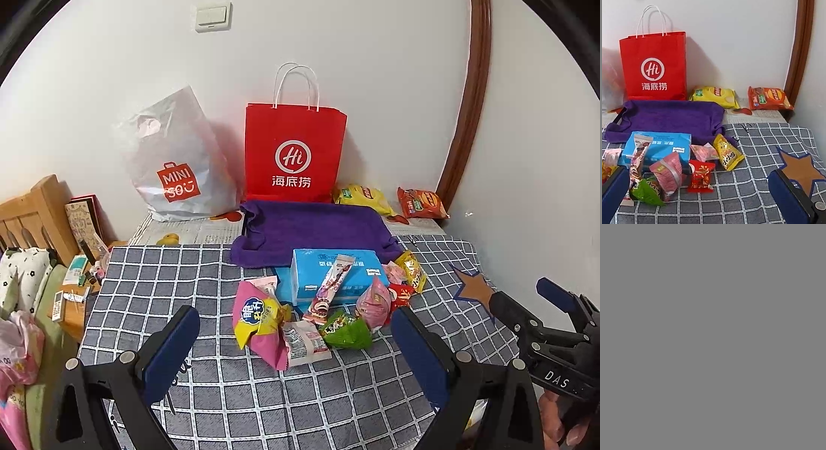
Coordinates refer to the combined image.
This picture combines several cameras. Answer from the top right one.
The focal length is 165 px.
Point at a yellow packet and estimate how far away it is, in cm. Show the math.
Location: (726, 153)
Opposite edges: (713, 141), (737, 165)
Apparent size = √((737 - 713)² + (165 - 141)²) = 34 px
True size ≈ 8.3 cm
Distance = focal length × true size / apparent size = 165 × 8.3 / 34 = 40.3 cm
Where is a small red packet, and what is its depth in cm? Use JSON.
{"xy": [701, 177], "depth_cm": 32.6}
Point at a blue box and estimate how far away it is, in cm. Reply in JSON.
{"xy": [658, 149], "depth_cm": 35.3}
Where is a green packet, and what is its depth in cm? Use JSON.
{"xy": [647, 192], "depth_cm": 27.7}
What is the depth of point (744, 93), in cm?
71.2
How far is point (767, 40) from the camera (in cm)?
57.1
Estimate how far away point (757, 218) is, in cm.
26.5
